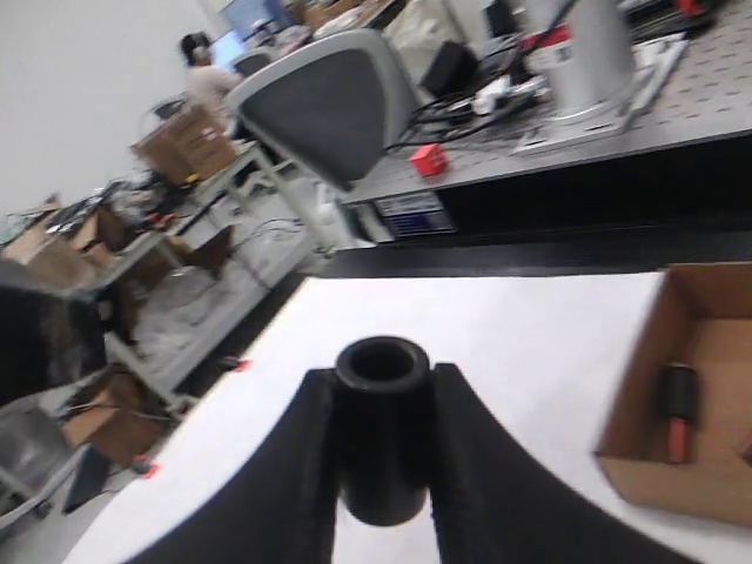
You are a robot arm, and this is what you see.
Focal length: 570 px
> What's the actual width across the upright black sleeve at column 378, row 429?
approx. 0.017 metres
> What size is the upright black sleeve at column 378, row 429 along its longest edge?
approx. 0.035 metres
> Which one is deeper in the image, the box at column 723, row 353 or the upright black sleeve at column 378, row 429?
the box
